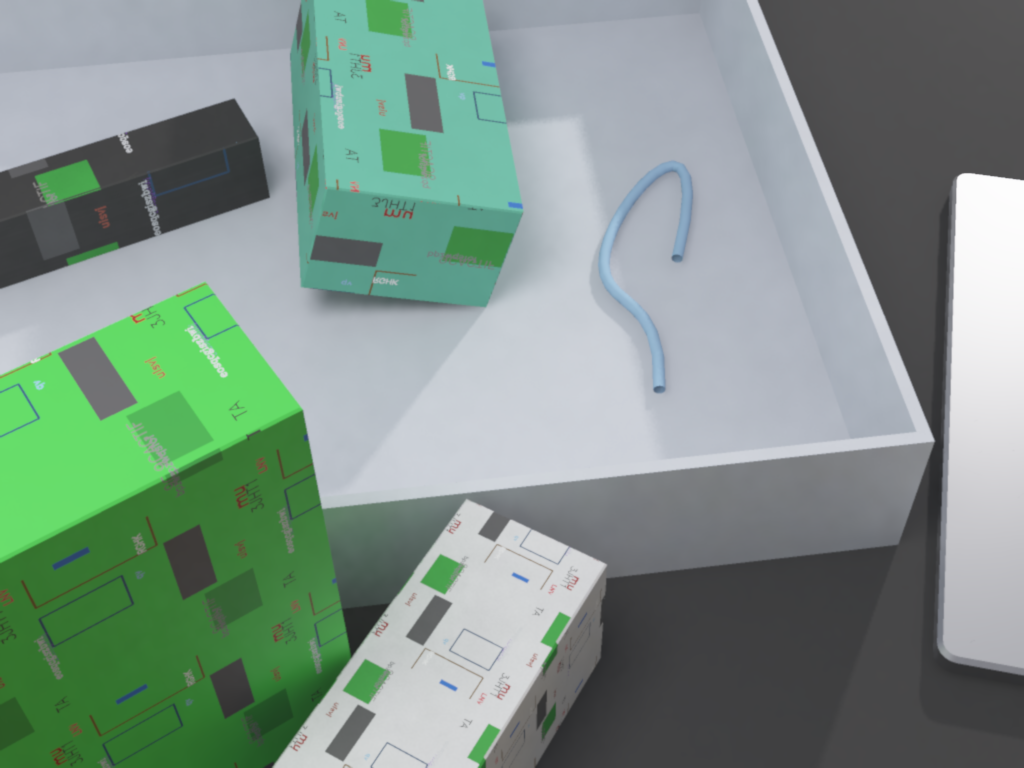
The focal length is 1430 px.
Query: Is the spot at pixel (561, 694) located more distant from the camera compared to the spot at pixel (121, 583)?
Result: yes
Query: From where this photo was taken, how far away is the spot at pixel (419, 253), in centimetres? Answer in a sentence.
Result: The depth of the spot at pixel (419, 253) is 69.2 cm.
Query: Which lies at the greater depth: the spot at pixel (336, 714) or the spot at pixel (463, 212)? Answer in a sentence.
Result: Comparing how far the spot at pixel (336, 714) and the spot at pixel (463, 212) are from the camera, the farther is the spot at pixel (463, 212).
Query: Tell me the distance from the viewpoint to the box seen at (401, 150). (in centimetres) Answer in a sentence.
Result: The box seen at (401, 150) sits 68.5 cm from the camera.
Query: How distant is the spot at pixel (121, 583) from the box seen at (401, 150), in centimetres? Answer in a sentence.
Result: Measured in 3D, the distance from the box seen at (401, 150) to the spot at pixel (121, 583) is 32.2 cm.
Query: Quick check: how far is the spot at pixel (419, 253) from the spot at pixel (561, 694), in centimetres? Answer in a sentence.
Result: The direct distance between the spot at pixel (419, 253) and the spot at pixel (561, 694) works out to 23.5 cm.
